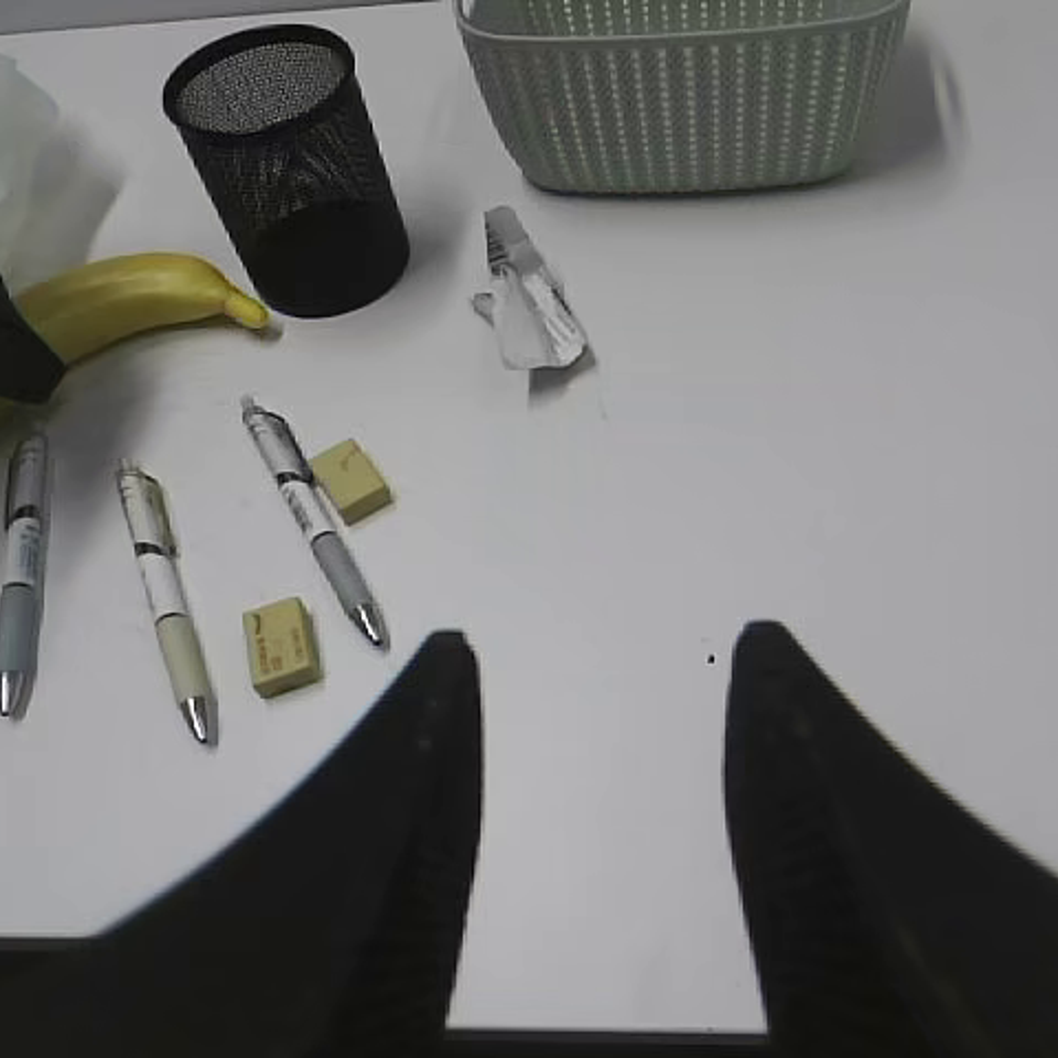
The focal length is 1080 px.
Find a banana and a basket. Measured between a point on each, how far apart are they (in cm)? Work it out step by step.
Banana: pixel (100, 303), depth ≈ 47.5 cm
Basket: pixel (616, 98), depth ≈ 47.4 cm
Offset across the image ≈ 24.2 cm
Depth offset = 47.5 - 47.4 = 0.1 cm
Total distance = √(offset across the image² + depth offset²) = √(24.2² + 0.1²) = 24.2 cm
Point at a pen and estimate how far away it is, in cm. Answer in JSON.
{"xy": [272, 435], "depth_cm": 44.2}
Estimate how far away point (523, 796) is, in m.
0.341
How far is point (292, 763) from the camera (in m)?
0.358
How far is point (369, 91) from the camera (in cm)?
60.6
